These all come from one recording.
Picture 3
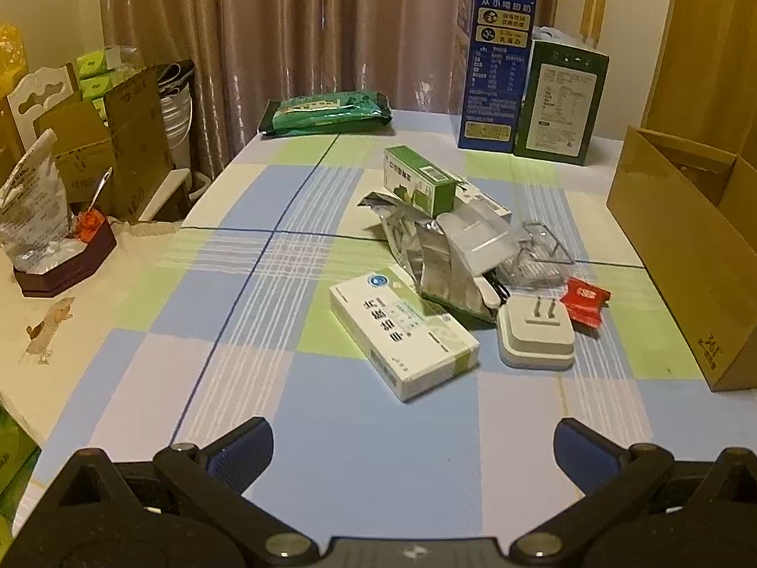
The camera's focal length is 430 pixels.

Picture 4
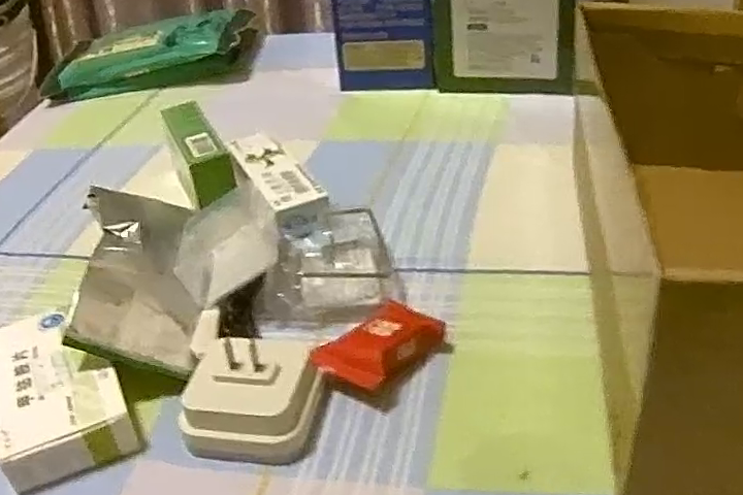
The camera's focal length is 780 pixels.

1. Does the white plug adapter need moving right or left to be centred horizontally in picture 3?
left
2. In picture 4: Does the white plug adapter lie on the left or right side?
left
